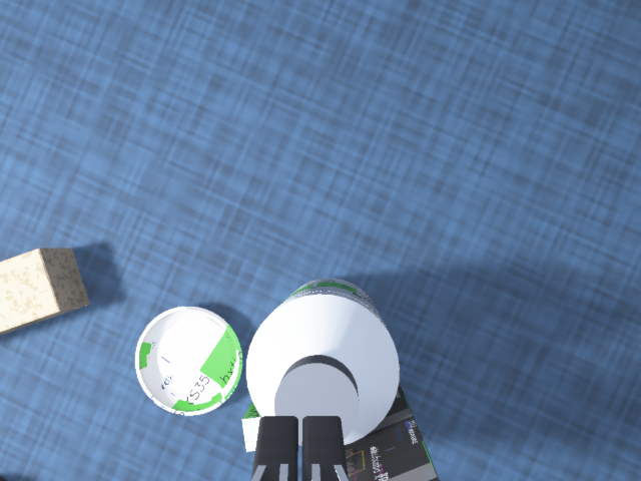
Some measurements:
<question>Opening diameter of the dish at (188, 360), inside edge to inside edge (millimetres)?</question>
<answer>67 mm.</answer>
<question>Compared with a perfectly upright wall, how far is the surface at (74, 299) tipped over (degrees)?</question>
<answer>0 degrees.</answer>
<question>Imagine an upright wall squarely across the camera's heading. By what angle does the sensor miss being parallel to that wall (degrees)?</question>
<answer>87 degrees.</answer>
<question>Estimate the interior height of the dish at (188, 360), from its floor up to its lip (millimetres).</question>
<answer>11 mm.</answer>
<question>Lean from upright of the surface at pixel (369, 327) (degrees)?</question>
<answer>35 degrees.</answer>
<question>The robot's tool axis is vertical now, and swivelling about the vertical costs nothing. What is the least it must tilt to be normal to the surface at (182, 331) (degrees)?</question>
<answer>0 degrees.</answer>
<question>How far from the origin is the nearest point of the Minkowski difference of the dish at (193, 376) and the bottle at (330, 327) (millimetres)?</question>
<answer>24 mm.</answer>
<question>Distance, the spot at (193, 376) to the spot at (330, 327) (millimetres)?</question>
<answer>164 mm.</answer>
